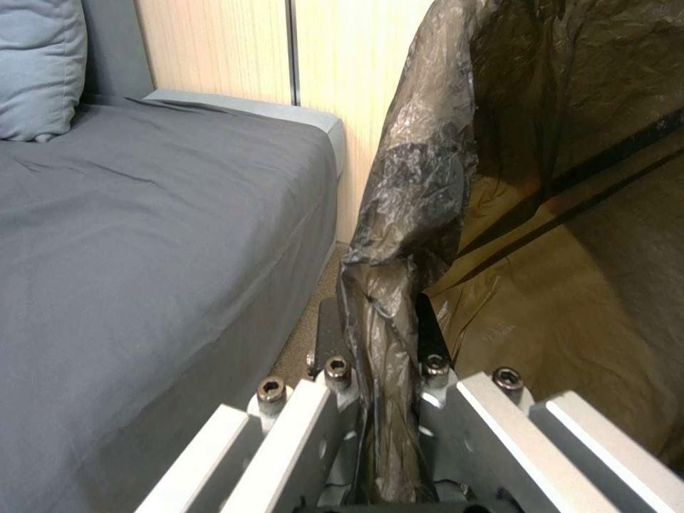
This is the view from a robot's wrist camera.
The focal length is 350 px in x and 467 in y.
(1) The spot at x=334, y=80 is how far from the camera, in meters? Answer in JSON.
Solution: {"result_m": 0.722}
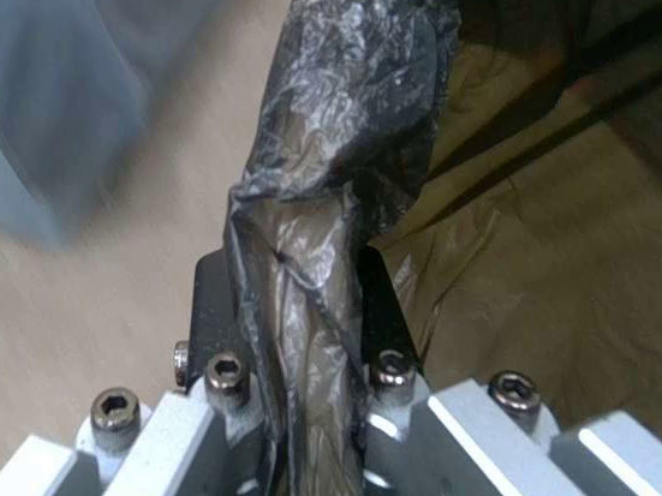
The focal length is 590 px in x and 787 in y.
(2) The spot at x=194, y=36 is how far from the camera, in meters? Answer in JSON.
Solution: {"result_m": 0.796}
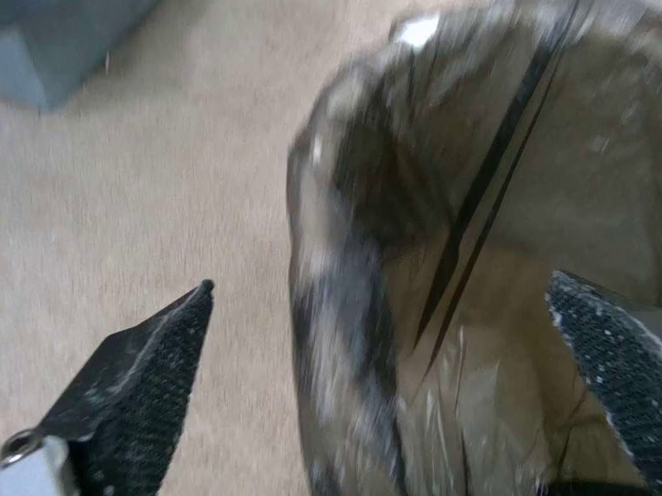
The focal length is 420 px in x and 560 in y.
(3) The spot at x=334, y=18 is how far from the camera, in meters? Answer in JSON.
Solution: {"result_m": 0.613}
